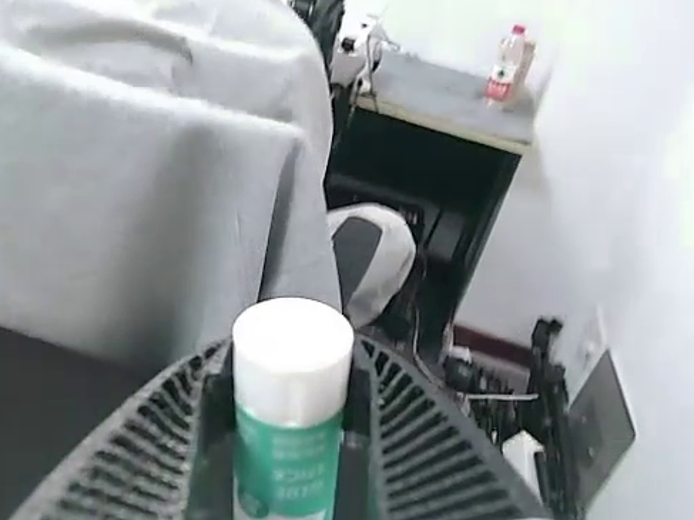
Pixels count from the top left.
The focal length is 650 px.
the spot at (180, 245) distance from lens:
53.9 cm
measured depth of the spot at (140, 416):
10.6 cm
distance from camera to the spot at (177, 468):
9.8 cm
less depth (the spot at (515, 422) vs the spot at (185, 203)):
the spot at (185, 203)
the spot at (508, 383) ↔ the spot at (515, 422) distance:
17.5 cm
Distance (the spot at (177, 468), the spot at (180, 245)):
45.8 cm
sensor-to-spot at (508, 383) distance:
163.2 cm
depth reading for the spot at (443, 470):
9.7 cm
